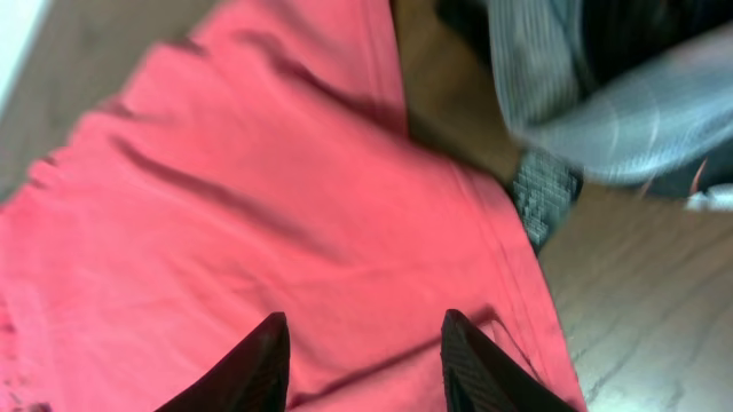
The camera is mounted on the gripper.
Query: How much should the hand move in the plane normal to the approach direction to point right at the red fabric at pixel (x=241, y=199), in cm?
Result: left 8.5 and down 3.2
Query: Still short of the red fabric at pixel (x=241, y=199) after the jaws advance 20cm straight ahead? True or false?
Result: False.
